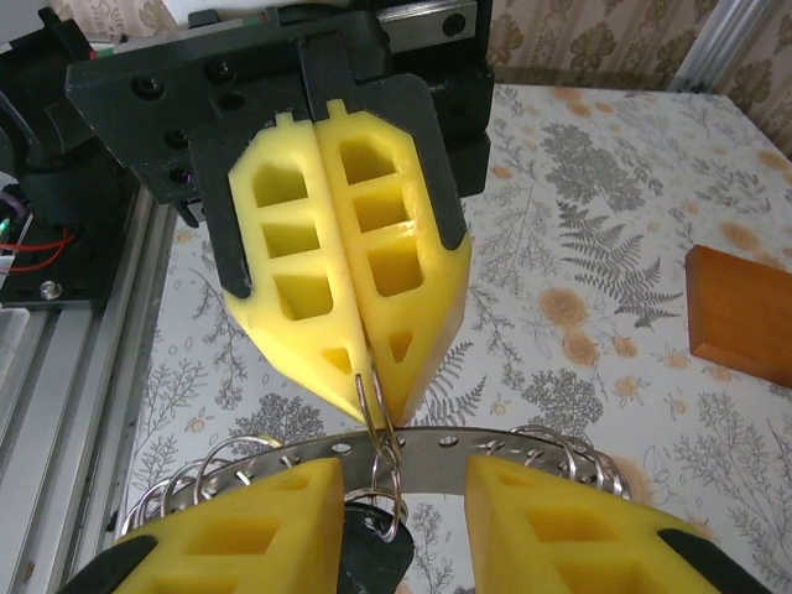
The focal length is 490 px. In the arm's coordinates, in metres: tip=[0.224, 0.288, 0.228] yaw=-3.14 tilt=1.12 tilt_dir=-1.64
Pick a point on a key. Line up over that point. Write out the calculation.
Key: pixel (378, 559)
Spot straight below the gripper: (397, 499)
Error right in the picture ≈ -0.002 m
Error up in the picture ≈ -0.008 m
Picture right, in the arm's axes = (cos(yaw), sin(yaw)) = (cos(-3.14), sin(-3.14)) = (-1.000, -0.002)
Picture up, in the arm's axes = (-sin(yaw), cos(yaw)) = (0.002, -1.000)
Move = error right × picture right + error up × picture up = -0.002 × (-1.000, -0.002) + (-0.008) × (0.002, -1.000) = (0.002, 0.008) m
Goal = tip + move = (0.224, 0.288) + (0.002, 0.008) = (0.226, 0.296) m
Distance to move = √(0.002² + 0.008²) = 0.008 m
Lined up already (within 0.02 m)? 0.008 < 0.02, so yes
